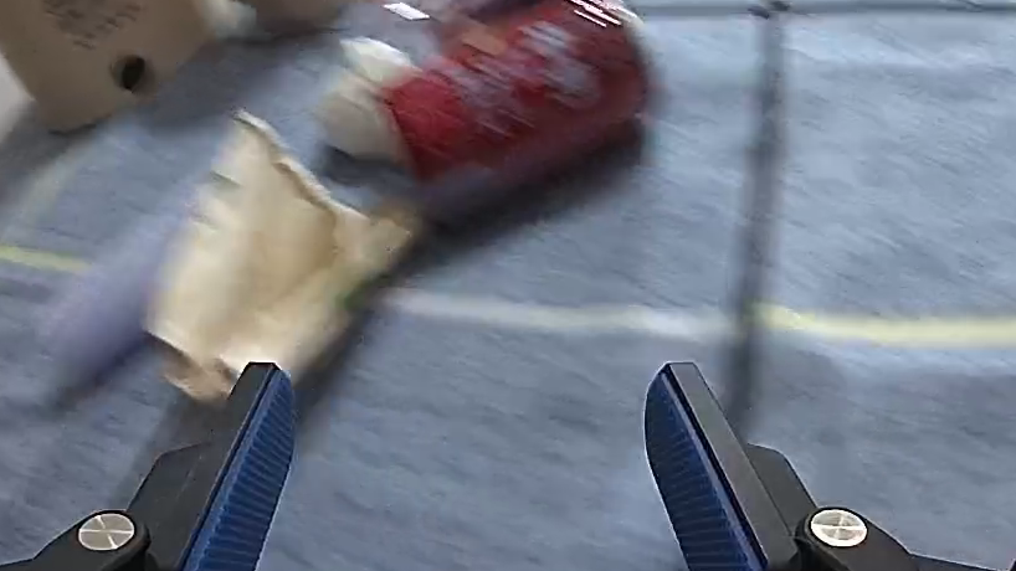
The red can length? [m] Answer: 0.078
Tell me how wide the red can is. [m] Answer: 0.052
